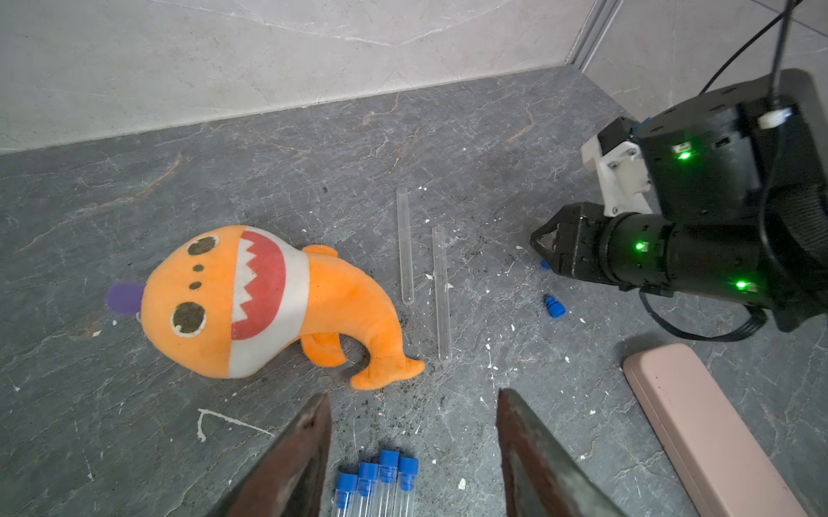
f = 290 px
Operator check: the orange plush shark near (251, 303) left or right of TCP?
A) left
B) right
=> A
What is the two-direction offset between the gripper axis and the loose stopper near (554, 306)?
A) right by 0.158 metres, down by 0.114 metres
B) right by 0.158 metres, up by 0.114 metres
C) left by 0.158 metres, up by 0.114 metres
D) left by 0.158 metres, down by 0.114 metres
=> A
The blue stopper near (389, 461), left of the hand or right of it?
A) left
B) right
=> A
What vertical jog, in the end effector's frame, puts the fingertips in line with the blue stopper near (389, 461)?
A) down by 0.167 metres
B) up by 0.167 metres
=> A
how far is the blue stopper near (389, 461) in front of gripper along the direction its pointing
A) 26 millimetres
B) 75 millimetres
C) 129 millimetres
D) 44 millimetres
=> B
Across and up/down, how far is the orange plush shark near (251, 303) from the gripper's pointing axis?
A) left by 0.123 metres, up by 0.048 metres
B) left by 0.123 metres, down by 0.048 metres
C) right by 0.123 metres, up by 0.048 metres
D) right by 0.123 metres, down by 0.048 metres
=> B
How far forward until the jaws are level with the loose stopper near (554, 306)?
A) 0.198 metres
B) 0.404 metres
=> A
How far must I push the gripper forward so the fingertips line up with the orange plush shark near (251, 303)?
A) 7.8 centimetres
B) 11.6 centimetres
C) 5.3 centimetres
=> B
